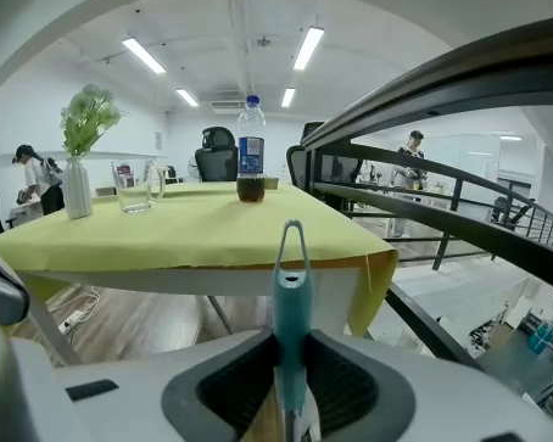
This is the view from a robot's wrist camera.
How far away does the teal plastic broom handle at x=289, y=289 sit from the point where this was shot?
3.4 in from the camera.
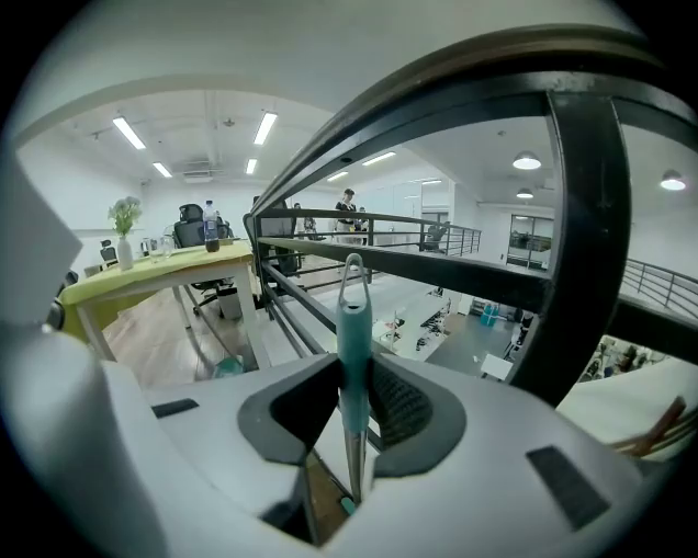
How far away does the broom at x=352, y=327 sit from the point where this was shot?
3.6 in from the camera.
